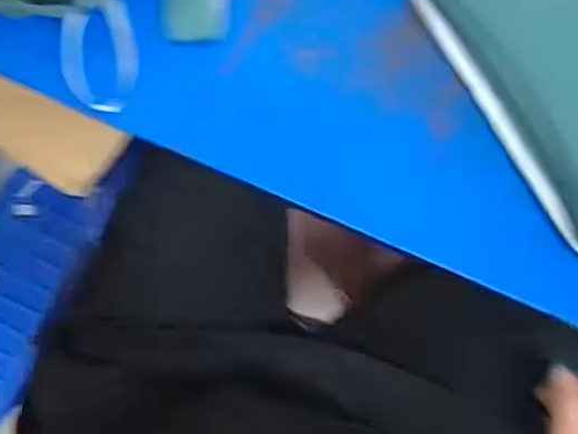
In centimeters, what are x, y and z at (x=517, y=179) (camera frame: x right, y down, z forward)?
(17.6, -3.1, 56.3)

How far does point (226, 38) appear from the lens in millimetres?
535

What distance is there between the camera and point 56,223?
80.9cm

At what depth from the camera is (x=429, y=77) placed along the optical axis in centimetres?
55.4

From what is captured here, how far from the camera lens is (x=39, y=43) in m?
0.505

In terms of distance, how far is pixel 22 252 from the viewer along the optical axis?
809 millimetres

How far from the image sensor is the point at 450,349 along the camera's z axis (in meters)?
0.670

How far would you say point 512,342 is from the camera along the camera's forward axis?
26.71 inches

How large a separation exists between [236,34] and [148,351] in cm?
25.7

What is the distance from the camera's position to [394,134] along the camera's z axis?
1.829 ft

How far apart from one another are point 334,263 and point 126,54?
281 millimetres

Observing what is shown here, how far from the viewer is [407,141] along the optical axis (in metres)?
0.559

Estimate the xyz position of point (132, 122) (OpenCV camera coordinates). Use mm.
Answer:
(-124, -75, 531)

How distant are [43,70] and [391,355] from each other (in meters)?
0.405

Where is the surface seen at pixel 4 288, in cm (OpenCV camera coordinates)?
(-34.4, 8.6, 80.7)

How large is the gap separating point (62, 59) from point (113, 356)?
234mm

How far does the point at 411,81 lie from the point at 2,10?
0.321 meters

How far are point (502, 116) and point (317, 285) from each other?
22.8 cm
